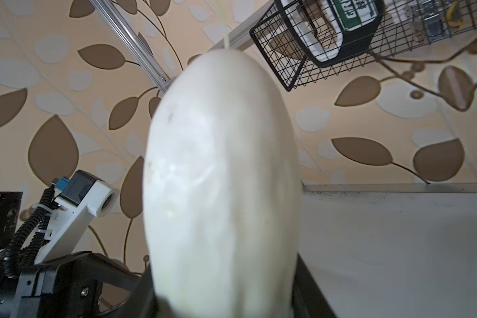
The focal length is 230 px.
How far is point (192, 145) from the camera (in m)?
0.06
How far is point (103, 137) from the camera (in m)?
0.61
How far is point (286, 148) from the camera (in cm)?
6.9
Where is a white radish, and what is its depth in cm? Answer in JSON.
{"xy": [234, 299], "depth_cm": 6.2}
